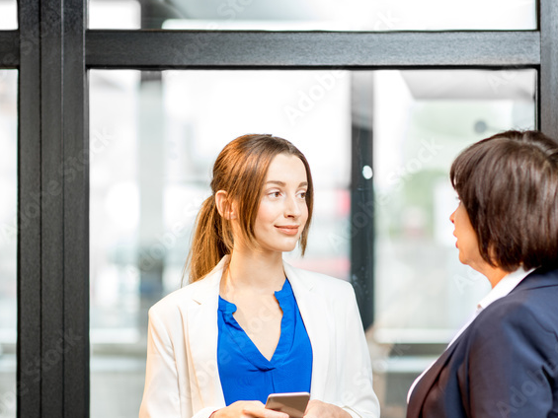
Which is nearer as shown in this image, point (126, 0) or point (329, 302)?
point (329, 302)

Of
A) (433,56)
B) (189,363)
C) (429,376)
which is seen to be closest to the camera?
(429,376)

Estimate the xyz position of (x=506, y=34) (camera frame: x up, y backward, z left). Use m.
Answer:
(0.57, -2.86, -0.73)

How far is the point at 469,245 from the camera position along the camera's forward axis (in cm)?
157

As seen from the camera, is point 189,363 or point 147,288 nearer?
point 189,363

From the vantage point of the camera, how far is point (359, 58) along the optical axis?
2874mm

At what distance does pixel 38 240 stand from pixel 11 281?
21 cm

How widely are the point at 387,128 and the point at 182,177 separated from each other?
723 mm

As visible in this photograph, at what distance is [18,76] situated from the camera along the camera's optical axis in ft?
9.38

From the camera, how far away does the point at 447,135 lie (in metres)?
3.03

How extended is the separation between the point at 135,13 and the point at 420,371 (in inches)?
60.5

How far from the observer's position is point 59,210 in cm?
283

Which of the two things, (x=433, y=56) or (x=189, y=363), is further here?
(x=433, y=56)

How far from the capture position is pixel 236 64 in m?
2.87

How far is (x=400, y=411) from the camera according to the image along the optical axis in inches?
118

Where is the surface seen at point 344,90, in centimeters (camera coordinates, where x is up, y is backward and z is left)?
(40, -300, -22)

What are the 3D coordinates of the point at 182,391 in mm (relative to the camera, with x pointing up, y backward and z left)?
(-433, -2075, 229)

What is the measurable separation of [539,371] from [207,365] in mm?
853

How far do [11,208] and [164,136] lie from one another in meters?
0.57

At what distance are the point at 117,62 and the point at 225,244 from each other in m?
0.91

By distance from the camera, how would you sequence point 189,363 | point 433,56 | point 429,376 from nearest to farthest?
point 429,376 → point 189,363 → point 433,56

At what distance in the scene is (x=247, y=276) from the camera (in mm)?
2149

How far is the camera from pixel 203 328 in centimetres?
205
